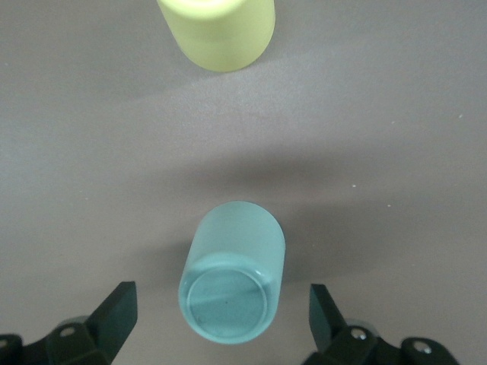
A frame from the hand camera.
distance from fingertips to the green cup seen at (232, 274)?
1.5 centimetres
